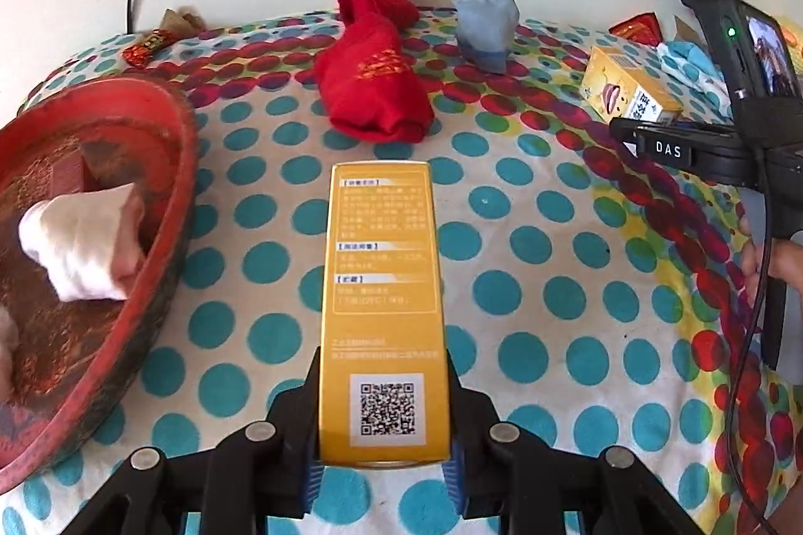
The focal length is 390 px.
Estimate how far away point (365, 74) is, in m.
0.204
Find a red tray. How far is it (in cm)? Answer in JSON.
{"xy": [185, 171], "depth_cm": 16.9}
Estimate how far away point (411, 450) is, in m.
0.076
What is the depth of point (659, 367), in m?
0.155
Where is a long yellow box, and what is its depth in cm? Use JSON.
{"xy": [383, 297], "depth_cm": 9.3}
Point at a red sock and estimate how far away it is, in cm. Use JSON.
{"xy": [380, 84], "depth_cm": 20.0}
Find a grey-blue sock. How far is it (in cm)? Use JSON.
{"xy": [484, 21], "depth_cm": 25.8}
